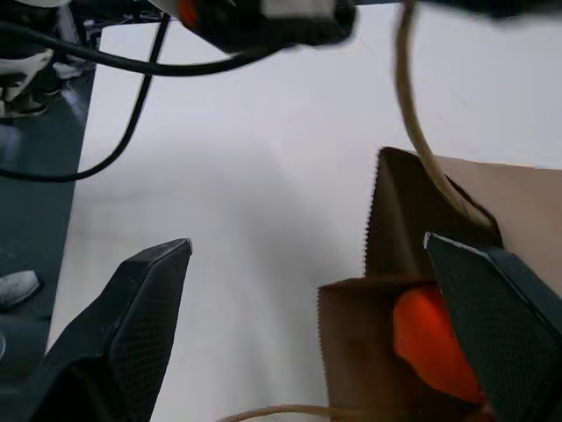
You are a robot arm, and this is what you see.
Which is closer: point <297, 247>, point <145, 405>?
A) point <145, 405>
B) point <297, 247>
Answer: A
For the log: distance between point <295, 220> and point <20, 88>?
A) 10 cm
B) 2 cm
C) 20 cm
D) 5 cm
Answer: C
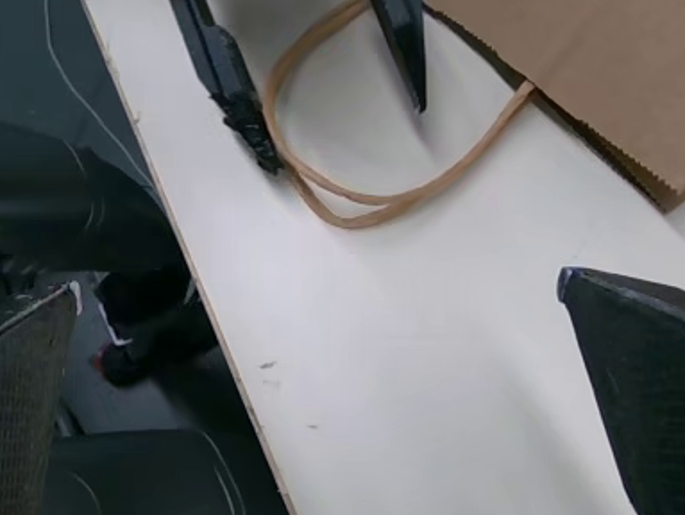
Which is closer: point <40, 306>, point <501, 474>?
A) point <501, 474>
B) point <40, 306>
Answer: B
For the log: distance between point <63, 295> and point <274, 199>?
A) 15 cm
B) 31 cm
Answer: A
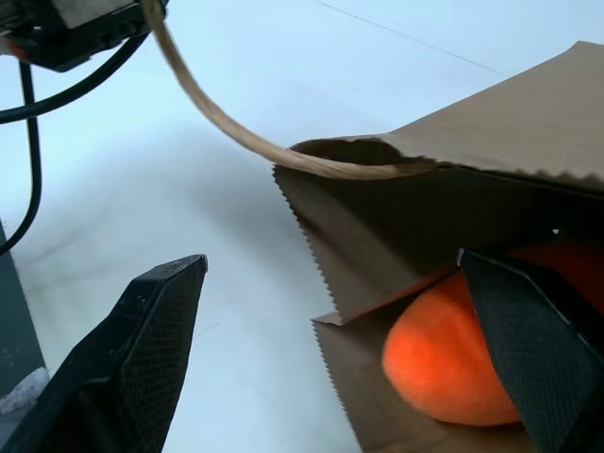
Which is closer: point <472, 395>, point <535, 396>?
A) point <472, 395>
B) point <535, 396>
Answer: B
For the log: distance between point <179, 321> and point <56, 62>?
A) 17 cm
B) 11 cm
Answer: B
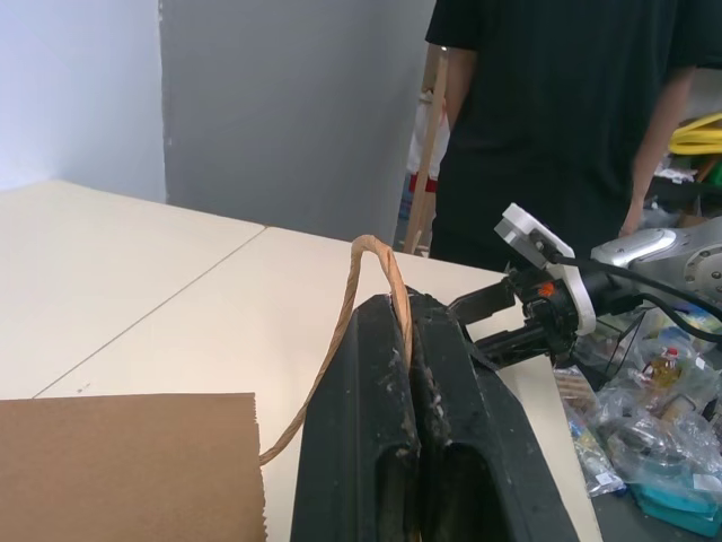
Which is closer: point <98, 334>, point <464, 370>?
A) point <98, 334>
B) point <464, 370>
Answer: B
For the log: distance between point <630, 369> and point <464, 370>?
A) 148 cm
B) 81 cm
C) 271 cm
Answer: A
